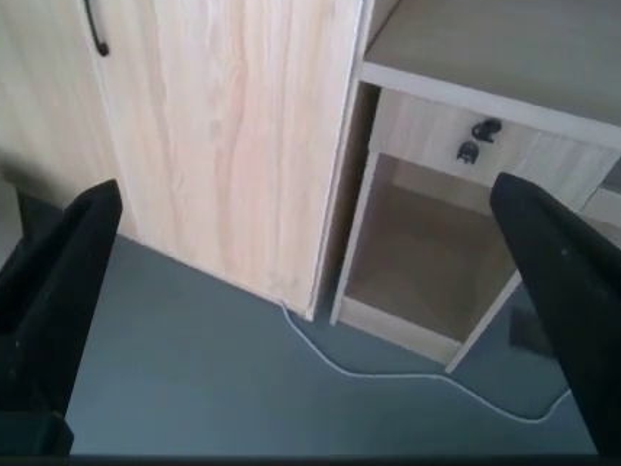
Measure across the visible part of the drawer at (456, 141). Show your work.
Real size ≈ 28.2 cm
Opposite edges: (377, 120), (599, 181)
Size in pixels = √((599 − 377)² + (181 − 120)²) = 230 px
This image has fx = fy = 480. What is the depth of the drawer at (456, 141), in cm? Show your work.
Depth = focal length × real size / size in pixels = 480 × 28.2 / 230 = 58.9 cm
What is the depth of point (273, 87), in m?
0.677
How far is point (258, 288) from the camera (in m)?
1.049
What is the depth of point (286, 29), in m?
0.610
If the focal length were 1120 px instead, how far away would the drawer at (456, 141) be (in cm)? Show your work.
Depth = focal length × real size / size in pixels = 1120 × 28.2 / 230 = 137.3 cm
